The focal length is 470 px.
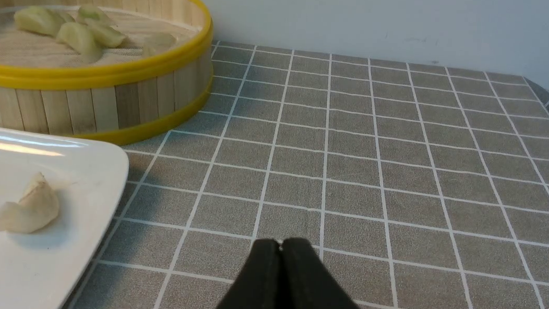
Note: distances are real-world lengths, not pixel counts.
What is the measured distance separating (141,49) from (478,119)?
0.36m

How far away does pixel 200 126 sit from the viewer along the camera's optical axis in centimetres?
44.0

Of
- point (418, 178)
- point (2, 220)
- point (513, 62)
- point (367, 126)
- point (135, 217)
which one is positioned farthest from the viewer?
point (513, 62)

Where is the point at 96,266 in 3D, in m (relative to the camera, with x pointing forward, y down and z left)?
(0.299, 0.071, 0.112)

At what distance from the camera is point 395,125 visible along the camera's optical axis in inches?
18.56

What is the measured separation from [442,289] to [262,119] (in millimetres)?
227

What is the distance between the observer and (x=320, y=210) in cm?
36.0

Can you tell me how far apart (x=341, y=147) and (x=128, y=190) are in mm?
190

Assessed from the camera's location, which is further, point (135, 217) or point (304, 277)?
point (135, 217)

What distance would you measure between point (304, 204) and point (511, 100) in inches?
12.32

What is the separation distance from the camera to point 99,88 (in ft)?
1.20

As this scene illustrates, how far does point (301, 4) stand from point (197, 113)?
0.21 metres

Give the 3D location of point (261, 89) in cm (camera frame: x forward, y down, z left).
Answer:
(50.8, -7.0, 1.4)

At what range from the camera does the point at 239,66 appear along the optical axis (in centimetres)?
54.8

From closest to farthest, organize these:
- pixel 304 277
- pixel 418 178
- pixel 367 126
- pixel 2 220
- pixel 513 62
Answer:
pixel 304 277, pixel 2 220, pixel 418 178, pixel 367 126, pixel 513 62

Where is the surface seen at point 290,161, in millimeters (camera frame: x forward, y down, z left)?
(407, 6, -14)

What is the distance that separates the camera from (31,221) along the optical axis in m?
0.29

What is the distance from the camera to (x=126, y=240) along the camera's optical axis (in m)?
0.32

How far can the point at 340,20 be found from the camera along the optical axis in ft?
1.89

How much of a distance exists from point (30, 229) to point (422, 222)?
272mm

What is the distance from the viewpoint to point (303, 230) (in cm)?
34.1

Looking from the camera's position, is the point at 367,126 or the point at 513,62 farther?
the point at 513,62

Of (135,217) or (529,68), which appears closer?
(135,217)
